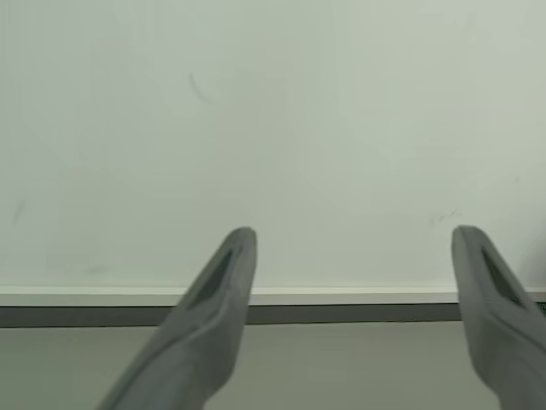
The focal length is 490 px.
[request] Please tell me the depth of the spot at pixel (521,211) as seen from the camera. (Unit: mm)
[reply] 710mm
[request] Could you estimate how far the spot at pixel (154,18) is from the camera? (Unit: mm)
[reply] 543mm
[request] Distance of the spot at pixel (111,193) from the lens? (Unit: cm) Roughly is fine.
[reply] 63cm
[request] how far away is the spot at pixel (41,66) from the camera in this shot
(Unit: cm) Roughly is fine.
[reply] 56cm
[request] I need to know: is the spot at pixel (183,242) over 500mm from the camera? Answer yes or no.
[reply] yes
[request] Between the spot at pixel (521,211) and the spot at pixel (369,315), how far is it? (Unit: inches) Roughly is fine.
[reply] 11in
